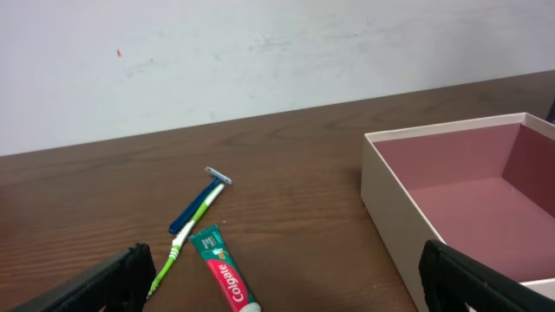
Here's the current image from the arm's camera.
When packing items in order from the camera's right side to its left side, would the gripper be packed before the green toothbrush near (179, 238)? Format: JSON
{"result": "yes"}
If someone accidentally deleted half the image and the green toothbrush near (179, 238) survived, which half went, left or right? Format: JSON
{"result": "right"}
